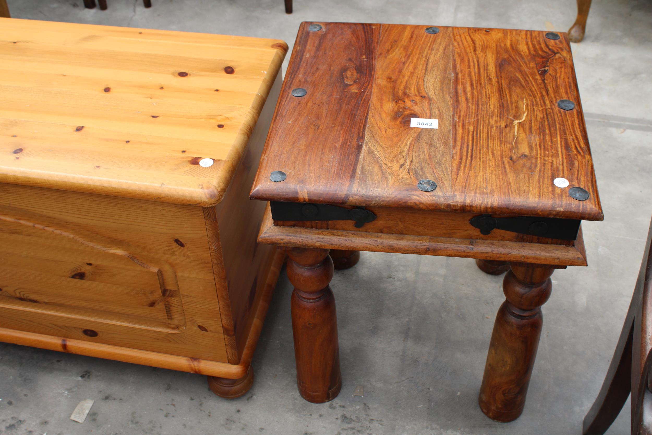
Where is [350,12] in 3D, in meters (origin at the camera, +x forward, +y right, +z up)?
(2.93, 0.12, 1.00)

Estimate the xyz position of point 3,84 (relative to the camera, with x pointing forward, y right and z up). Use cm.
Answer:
(131, -70, 29)

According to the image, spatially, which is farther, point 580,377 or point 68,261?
point 580,377

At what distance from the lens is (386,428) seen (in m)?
1.38

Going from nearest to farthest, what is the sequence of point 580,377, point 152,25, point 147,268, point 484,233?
point 484,233 → point 147,268 → point 580,377 → point 152,25

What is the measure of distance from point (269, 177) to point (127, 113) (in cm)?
39

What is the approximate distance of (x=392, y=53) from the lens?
134 centimetres

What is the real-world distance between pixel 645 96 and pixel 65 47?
213 cm

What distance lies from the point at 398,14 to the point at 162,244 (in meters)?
2.14

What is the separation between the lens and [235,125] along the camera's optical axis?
119cm

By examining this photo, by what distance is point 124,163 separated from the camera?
1.10 m

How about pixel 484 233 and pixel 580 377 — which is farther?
pixel 580 377

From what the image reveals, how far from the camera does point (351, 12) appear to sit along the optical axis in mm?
2924

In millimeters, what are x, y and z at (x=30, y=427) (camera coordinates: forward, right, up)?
(1390, -683, -486)

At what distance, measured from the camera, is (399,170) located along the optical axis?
1028 mm

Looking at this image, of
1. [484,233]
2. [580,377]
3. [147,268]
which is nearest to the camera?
[484,233]

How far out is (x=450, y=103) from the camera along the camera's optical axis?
1180mm

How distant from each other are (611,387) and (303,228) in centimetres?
72

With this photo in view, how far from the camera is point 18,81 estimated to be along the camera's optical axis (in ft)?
4.31

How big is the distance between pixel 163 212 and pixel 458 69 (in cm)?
68

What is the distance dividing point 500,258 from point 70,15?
8.76 ft

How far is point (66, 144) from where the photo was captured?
115 cm

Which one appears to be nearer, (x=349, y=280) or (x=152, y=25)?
(x=349, y=280)
